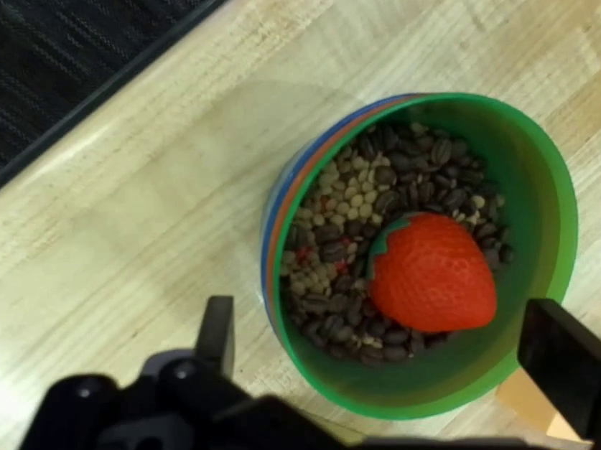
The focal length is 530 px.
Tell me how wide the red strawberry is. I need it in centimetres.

4.5 centimetres

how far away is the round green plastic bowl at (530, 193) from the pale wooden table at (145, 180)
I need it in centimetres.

15.6 centimetres

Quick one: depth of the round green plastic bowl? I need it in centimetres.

21.5 centimetres

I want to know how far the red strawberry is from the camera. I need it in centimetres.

18.6 centimetres

